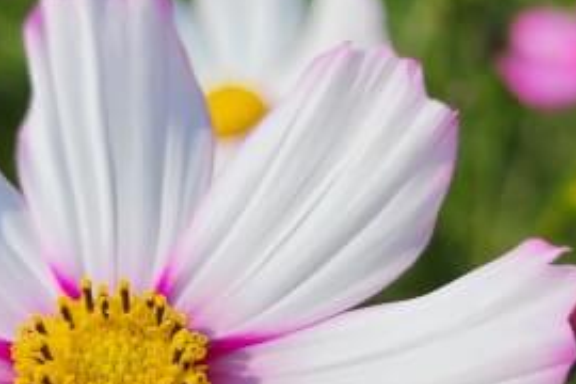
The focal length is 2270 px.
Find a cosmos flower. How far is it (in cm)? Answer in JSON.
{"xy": [101, 378], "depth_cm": 18.5}
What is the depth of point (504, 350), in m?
0.167
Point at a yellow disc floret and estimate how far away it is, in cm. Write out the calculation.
Location: (109, 368)
Opposite edges: (16, 374), (205, 357)
Span in the image = √((205 - 16)² + (374 - 357)²) = 190 px
True span ≈ 1.5 cm
Distance = focal length · true span / span in the image = 2270 · 1.5 / 190 = 17.9 cm
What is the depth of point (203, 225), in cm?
19.3
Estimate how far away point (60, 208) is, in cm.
19.4
